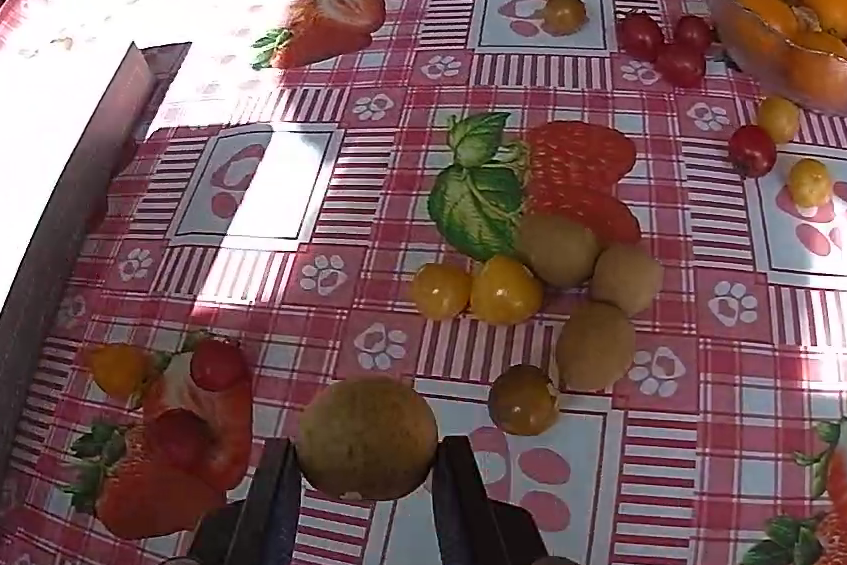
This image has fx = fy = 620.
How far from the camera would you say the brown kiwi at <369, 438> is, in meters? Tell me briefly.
Seen from the camera, the brown kiwi at <369, 438> lies at a depth of 0.111m.
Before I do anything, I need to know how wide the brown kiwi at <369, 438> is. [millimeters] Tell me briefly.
The physical width of the brown kiwi at <369, 438> comes out to 27mm.
